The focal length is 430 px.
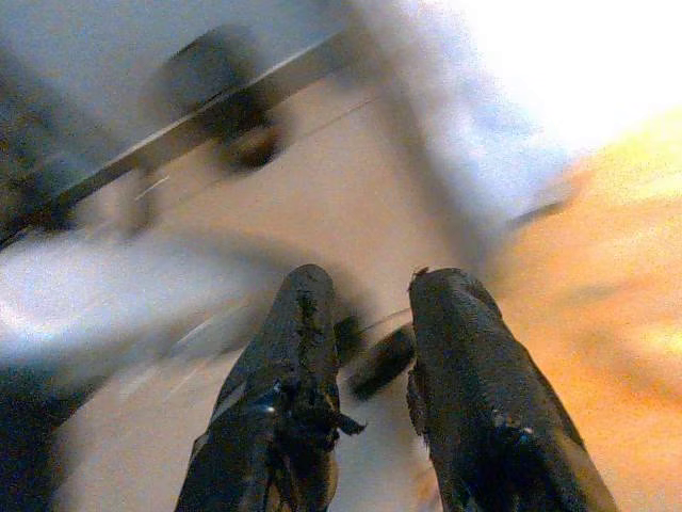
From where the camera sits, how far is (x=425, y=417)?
0.250 feet

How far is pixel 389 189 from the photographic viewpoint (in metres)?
0.871

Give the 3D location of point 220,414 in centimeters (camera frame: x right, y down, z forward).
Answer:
(-1.7, 2.4, 6.4)

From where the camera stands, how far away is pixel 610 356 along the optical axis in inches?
7.60

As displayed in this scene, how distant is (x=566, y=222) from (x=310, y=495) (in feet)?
0.693

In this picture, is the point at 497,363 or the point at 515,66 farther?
the point at 515,66

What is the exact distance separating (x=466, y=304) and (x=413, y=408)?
1.02 inches

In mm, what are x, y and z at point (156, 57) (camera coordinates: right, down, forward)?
(-376, -406, 899)

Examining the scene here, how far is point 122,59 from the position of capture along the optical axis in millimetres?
892

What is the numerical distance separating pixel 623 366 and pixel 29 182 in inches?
42.23

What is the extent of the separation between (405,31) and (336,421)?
14.74 inches

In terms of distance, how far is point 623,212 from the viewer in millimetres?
201

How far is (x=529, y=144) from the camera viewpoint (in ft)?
0.832

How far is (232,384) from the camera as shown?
6.7 cm

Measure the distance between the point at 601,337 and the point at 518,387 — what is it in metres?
0.169

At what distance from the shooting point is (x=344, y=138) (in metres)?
0.903

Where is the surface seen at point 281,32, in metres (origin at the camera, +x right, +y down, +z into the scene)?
(-0.117, -0.465, 0.913)

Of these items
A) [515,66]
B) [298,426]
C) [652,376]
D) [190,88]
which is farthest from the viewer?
[190,88]

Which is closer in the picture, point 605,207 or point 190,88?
point 605,207

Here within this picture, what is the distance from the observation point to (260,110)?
1.008 m

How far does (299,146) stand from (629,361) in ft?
2.693

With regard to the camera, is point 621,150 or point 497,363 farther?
point 621,150

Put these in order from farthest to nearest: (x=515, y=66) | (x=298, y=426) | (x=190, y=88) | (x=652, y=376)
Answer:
1. (x=190, y=88)
2. (x=515, y=66)
3. (x=652, y=376)
4. (x=298, y=426)
